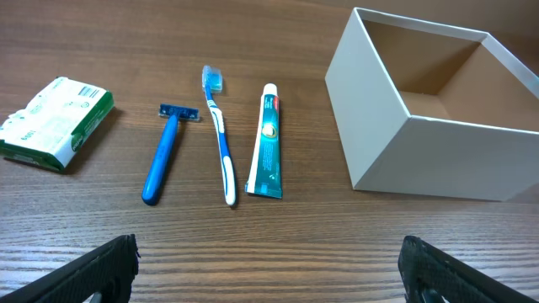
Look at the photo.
Input: Scanning the photo bottom row first and moving up, which gets encountered later, the toothpaste tube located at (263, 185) or the green packet located at (45, 131)?
Output: the green packet
Input: To put a marker next to the toothpaste tube on the side farthest from the green packet located at (45, 131), should it go on the left or right of the toothpaste tube in the photo?
Output: right
Input: After turning the image 90 degrees clockwise, is the toothpaste tube above or below the green packet located at (45, 131)?
Output: below
Input: Which of the green packet located at (45, 131) or the toothpaste tube has the larger y coordinate if y increases upward in the image?
Output: the green packet
